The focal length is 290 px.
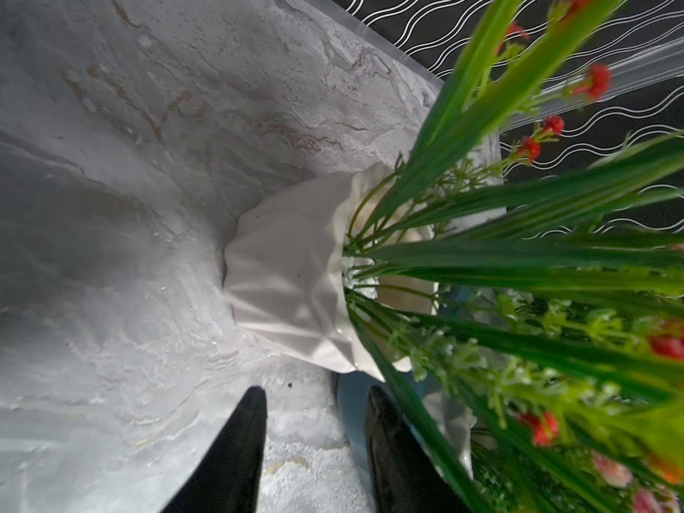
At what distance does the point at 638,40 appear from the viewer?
0.412 m

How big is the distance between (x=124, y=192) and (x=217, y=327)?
2.89 inches

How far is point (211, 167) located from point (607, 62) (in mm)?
604

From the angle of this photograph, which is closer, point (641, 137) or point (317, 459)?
point (317, 459)

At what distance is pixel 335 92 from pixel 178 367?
0.205 m

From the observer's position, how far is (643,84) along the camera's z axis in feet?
1.501

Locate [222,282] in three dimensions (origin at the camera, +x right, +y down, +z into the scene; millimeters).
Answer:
(-64, 13, 147)

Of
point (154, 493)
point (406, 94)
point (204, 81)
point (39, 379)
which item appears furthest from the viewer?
point (406, 94)

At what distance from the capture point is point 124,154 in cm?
11.7

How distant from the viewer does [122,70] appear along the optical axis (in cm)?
11.7

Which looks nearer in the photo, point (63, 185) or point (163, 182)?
point (63, 185)

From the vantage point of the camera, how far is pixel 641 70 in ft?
1.466

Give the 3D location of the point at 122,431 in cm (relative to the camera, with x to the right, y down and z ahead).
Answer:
(-9.2, 6.8, 11.4)

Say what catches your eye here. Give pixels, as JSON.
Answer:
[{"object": "white ribbed pot", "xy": [290, 275]}]

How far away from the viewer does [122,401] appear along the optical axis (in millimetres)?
114

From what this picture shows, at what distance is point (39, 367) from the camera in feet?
0.316

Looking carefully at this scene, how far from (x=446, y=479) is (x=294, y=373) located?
0.119 metres

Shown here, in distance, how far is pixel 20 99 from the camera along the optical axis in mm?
94
